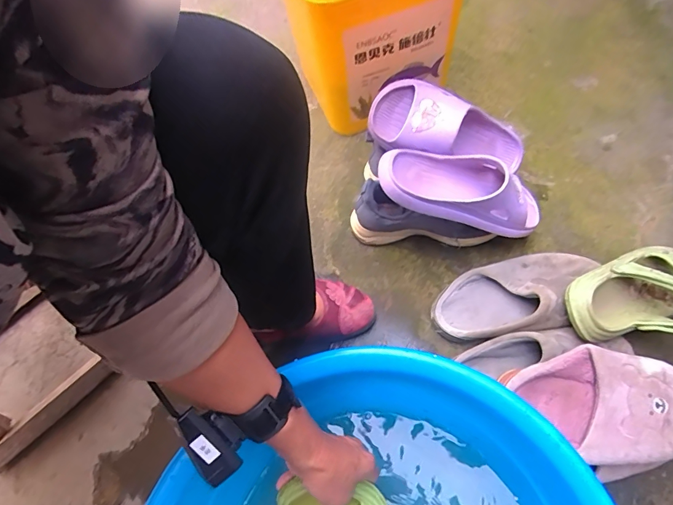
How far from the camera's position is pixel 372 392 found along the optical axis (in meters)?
0.462

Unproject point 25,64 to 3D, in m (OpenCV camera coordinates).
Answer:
(-0.120, -0.073, 0.168)

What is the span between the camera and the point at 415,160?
1.870ft

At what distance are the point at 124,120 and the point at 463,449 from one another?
1.588 feet

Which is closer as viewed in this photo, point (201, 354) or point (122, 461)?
point (201, 354)

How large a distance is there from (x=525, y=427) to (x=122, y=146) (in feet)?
1.335

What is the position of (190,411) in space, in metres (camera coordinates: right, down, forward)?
(-0.118, 0.130, 0.329)

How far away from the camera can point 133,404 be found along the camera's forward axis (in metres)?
0.607

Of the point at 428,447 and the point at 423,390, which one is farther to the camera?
the point at 428,447

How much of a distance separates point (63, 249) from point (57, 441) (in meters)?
0.525

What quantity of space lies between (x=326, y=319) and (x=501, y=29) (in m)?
0.666

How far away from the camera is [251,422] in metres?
0.331

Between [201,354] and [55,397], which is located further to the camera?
[55,397]

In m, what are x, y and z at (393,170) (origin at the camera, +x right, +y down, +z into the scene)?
(0.076, -0.107, 0.537)

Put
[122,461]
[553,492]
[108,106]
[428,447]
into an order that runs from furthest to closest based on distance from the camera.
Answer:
[122,461], [428,447], [553,492], [108,106]

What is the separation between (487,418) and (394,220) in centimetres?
30.0

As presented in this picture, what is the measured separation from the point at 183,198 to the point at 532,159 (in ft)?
2.172

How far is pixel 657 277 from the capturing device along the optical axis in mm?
503

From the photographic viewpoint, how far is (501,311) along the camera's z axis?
579mm

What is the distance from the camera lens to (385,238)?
2.115 ft

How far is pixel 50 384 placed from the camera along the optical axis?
2.075ft

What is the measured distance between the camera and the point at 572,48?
792 mm

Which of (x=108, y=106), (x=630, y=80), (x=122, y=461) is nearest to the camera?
(x=108, y=106)
